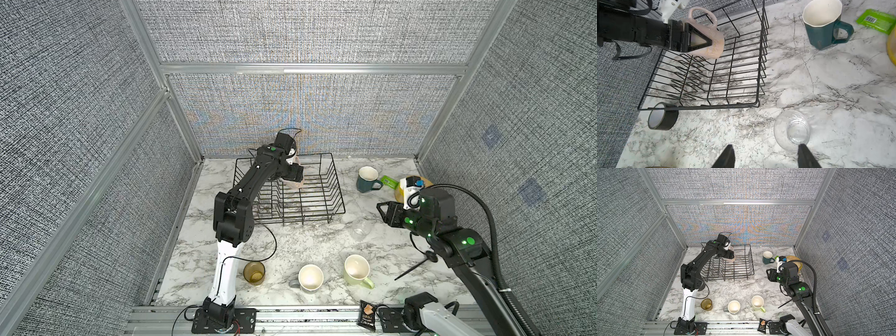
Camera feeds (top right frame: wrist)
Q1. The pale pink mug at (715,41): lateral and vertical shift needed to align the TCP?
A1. left 14.4 cm, then up 0.1 cm

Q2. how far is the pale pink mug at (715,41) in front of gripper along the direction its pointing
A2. about 31.6 cm

